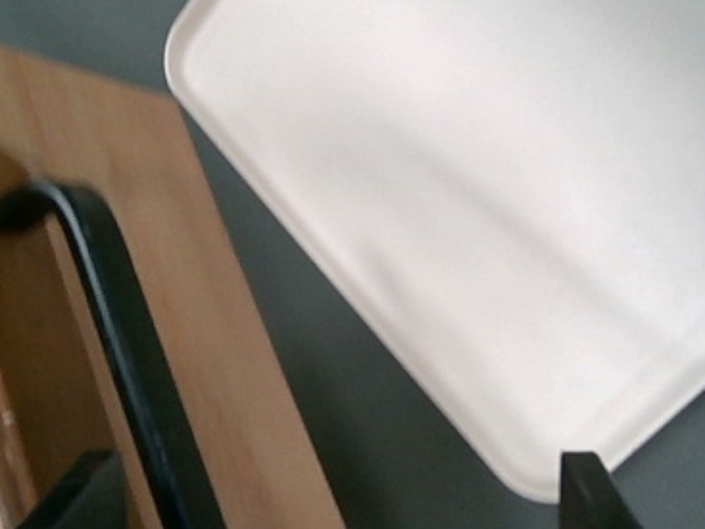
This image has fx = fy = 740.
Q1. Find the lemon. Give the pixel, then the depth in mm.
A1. There isn't a lemon in this view.

Q2. Point to a handle, then give the depth in mm.
A2. 131,345, 190 mm

